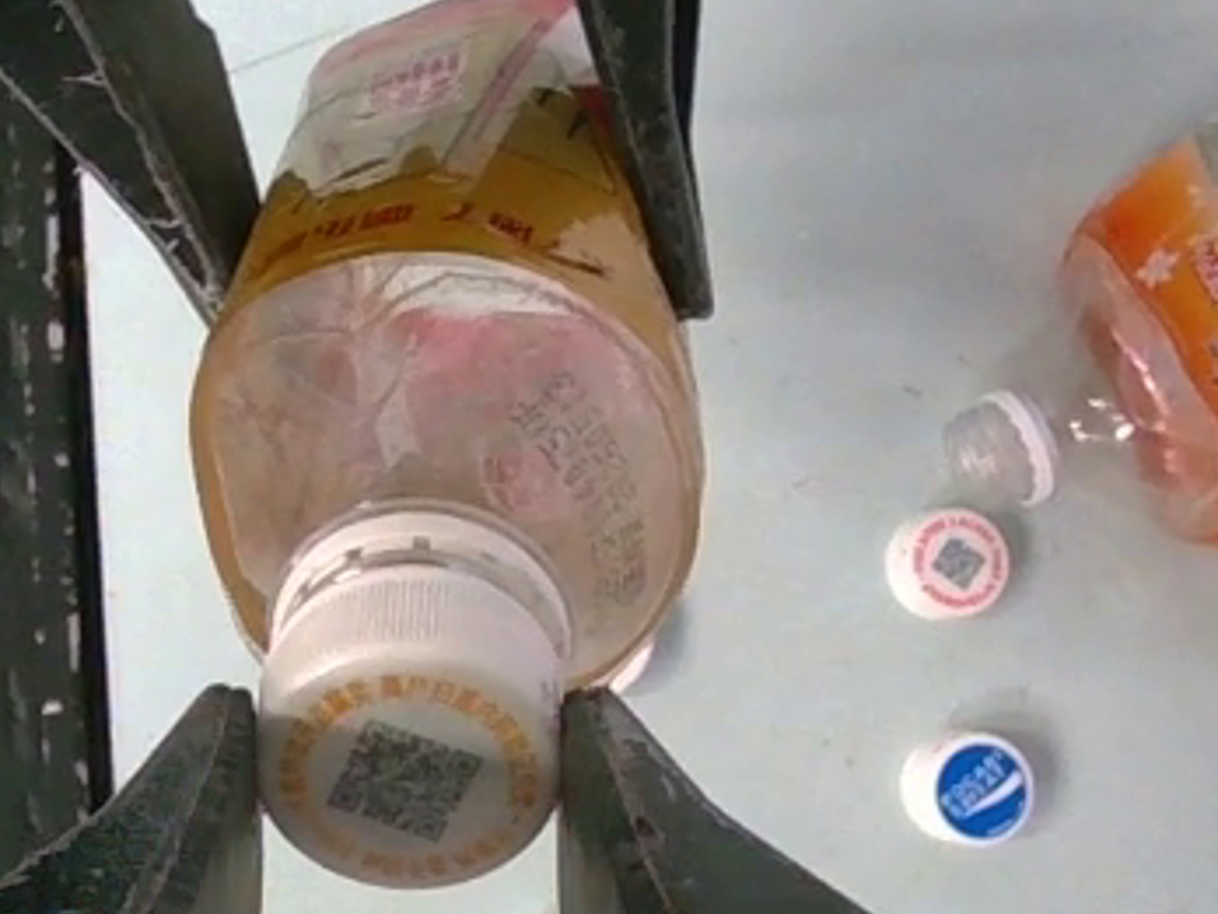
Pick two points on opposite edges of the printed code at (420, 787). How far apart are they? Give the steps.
True size ≈ 1.1 cm
Edges: (349, 761), (461, 802)
Size in pixels = √((461 - 349)² + (802 - 761)²) = 119 px
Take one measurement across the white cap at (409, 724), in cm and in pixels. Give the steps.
True size ≈ 3.6 cm
Edges: (396, 883), (427, 513)
Size in pixels = √((427 - 396)² + (883 - 513)²) = 371 px
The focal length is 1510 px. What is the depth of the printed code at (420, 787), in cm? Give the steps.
Distance = focal length · true size / size in pixels = 1510 · 1.1 / 119 = 14.0 cm
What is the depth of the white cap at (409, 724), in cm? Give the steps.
Distance = focal length · true size / size in pixels = 1510 · 3.6 / 371 = 14.7 cm
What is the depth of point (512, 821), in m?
0.145
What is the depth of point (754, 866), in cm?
9.6
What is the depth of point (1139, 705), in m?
0.405
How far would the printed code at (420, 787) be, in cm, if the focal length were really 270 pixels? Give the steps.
Distance = focal length · true size / size in pixels = 270 · 1.1 / 119 = 2.5 cm
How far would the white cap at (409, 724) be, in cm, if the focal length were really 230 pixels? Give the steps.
Distance = focal length · true size / size in pixels = 230 · 3.6 / 371 = 2.2 cm
